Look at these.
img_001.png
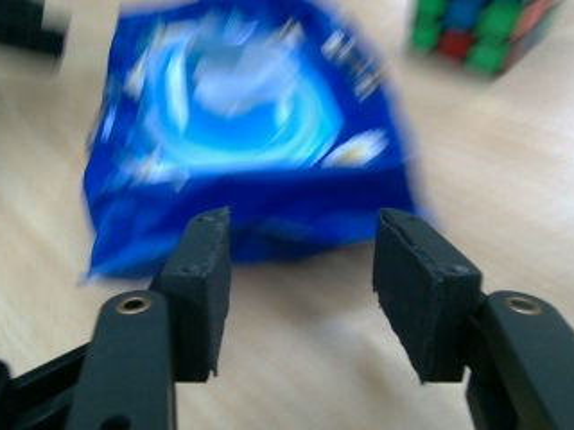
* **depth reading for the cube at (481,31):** 198 millimeters
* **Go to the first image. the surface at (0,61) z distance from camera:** 290 millimeters
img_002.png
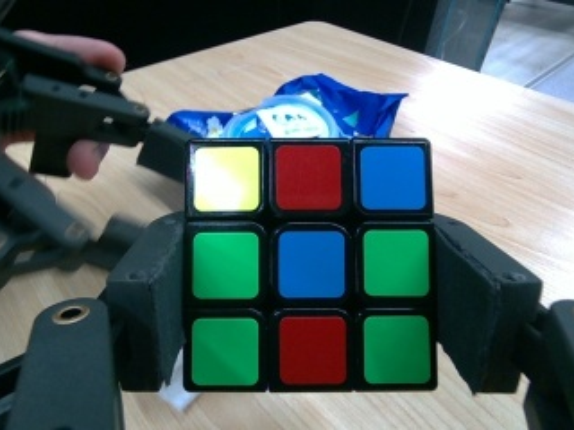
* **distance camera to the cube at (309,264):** 85 millimeters
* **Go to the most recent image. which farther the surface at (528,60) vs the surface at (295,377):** the surface at (528,60)
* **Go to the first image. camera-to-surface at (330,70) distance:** 205 millimeters
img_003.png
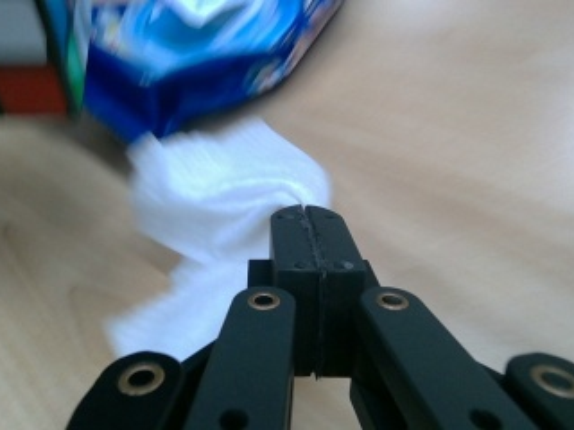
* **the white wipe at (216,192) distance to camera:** 152 millimeters
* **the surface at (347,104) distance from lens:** 197 millimeters
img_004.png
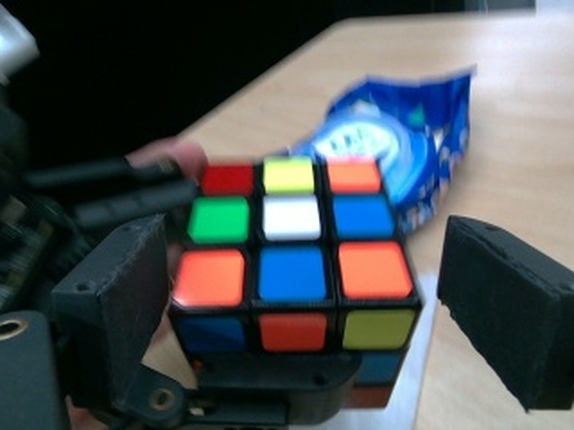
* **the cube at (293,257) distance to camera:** 101 millimeters
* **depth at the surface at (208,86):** 902 millimeters
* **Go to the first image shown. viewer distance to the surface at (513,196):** 163 millimeters
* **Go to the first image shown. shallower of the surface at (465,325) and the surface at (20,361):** the surface at (465,325)
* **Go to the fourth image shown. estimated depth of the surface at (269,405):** 93 millimeters
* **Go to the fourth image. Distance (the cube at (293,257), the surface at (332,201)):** 25 millimeters
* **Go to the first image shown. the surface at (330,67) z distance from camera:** 206 millimeters
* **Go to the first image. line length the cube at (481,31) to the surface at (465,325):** 180 millimeters
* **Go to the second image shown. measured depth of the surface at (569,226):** 285 millimeters
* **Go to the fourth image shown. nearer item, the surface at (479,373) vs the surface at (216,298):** the surface at (216,298)
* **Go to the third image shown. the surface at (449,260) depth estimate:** 142 millimeters
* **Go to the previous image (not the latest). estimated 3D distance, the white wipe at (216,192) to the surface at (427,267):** 83 millimeters
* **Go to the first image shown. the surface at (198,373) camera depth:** 75 millimeters
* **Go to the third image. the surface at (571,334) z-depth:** 122 millimeters
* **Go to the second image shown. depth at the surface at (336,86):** 384 millimeters
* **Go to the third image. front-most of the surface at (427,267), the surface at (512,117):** the surface at (427,267)
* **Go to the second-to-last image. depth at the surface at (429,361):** 55 millimeters
